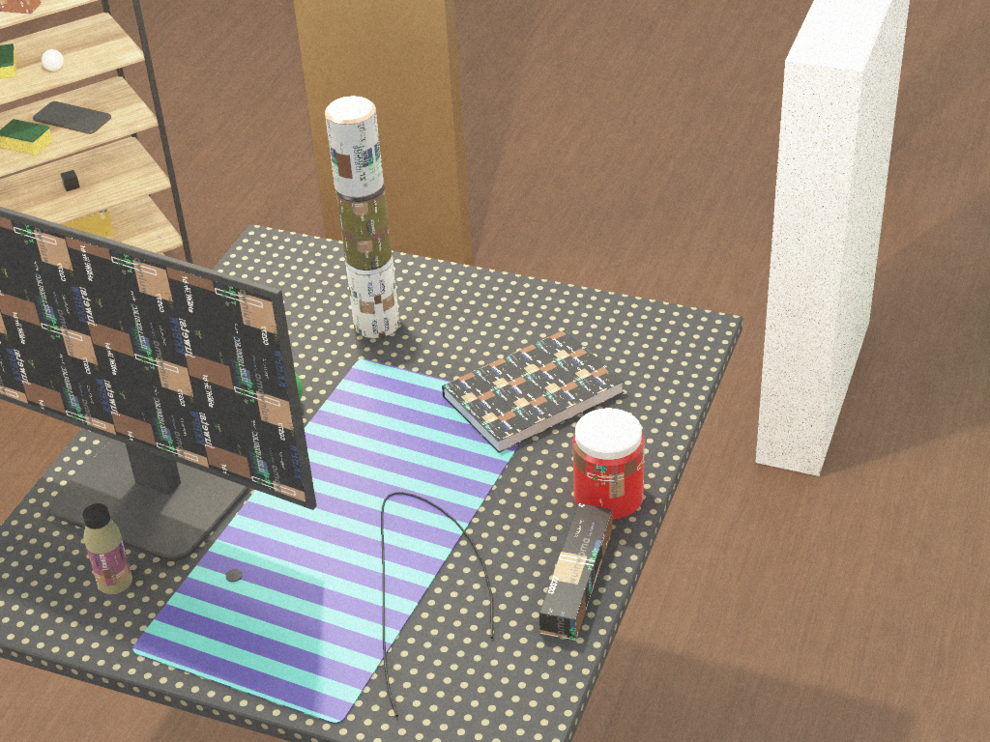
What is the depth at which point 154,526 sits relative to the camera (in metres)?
2.093

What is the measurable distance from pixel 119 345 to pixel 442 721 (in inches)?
23.00

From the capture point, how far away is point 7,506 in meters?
3.307

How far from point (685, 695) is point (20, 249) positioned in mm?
1457

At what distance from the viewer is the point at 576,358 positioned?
2.285 meters

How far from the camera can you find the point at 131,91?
3601mm

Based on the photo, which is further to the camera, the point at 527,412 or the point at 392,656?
the point at 527,412

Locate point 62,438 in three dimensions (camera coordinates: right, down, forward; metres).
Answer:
(-0.901, 0.140, 3.456)

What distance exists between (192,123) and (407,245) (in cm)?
91.8

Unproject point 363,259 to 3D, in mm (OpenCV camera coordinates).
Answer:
(-180, -153, 2282)

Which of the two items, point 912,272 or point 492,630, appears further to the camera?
point 912,272

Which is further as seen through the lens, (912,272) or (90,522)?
(912,272)

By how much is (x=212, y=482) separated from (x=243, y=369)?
1.029ft

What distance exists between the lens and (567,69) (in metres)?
4.517

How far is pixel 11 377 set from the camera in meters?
2.127

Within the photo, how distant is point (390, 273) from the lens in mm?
2318

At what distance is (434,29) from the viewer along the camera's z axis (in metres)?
3.404
